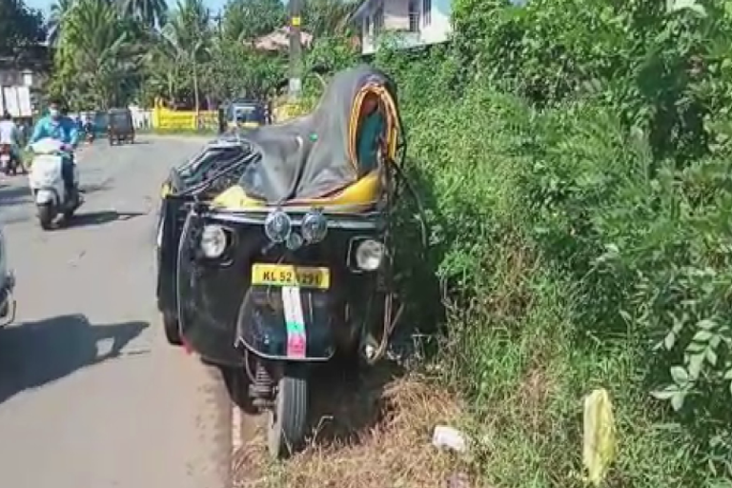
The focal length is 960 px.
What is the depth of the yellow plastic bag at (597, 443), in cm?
346.1
